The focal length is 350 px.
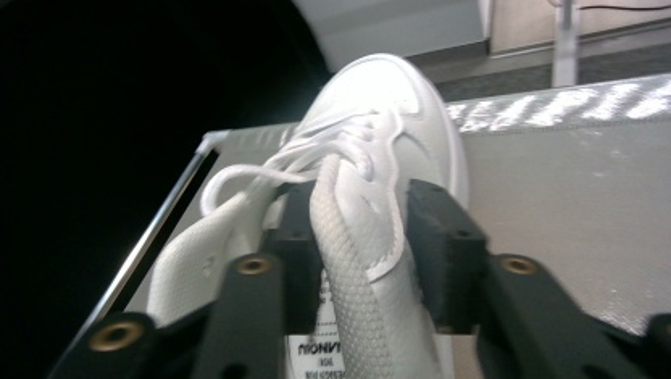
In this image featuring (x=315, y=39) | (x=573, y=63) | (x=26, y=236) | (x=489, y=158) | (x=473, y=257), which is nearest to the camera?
(x=473, y=257)

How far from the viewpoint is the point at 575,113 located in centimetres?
18.5

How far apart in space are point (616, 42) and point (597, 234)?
1509mm

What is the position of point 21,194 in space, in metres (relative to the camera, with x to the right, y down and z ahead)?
(-0.691, 0.011, 0.761)

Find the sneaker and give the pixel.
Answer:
[373, 195]

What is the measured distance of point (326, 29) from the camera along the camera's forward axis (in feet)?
5.298

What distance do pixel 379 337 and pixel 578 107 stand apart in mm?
179

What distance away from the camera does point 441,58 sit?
5.176ft

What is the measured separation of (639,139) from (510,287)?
0.156 meters

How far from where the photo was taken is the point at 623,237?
144 millimetres

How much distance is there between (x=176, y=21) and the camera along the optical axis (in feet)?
3.506

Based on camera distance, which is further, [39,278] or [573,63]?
[573,63]

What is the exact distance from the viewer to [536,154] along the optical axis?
18.4 centimetres

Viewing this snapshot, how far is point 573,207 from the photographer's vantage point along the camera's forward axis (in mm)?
160

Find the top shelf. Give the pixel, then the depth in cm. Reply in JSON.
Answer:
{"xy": [576, 207], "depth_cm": 16.0}

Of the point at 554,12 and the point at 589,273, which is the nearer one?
the point at 589,273

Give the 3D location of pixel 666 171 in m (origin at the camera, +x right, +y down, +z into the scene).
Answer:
(0.144, -0.008, 0.152)

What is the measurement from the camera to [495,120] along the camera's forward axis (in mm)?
206

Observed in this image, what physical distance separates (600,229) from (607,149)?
4.5 cm
